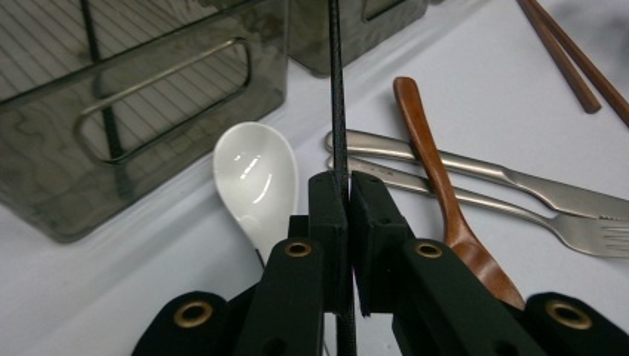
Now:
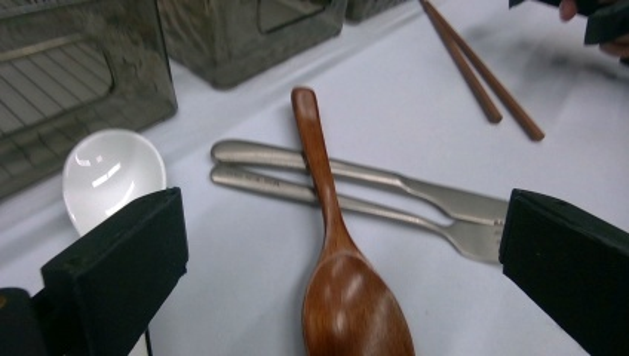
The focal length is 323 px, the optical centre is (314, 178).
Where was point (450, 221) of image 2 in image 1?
[554, 214]
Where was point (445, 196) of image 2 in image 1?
[548, 189]
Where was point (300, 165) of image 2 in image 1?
[409, 155]
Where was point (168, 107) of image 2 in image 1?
[278, 97]
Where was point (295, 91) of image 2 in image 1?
[397, 80]
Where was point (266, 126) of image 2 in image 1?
[368, 115]
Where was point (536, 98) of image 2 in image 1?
out of view
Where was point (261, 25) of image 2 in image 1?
[365, 12]
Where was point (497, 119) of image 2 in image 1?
[595, 109]
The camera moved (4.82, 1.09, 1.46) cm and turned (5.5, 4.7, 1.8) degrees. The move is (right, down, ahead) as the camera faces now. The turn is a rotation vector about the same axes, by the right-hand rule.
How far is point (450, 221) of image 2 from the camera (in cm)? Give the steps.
In image 1: (554, 214)
Lens distortion: small
With the camera's turn undone = (554, 214) rotated by (-5.5, -4.7, -1.8) degrees = (519, 236)
Shift in x = 519 - 450 = 69 px
Pixels from centre = 519 - 314 = 205 px
Depth = (focal length * move right - pixels from centre * move ahead) / shift = (323 * 4.82 - 205 * 1.46) / 69 = (1556.86 - 299.3) / 69 = 1257.56 / 69 = 18.2 cm
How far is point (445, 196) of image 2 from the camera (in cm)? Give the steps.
In image 1: (548, 189)
Lens distortion: small
With the camera's turn undone = (548, 189) rotated by (-5.5, -4.7, -1.8) degrees = (512, 212)
Shift in x = 512 - 445 = 67 px
Pixels from centre = 512 - 314 = 198 px
Depth = (focal length * move right - pixels from centre * move ahead) / shift = (323 * 4.82 - 198 * 1.46) / 67 = (1556.86 - 289.08) / 67 = 1267.78 / 67 = 18.9 cm
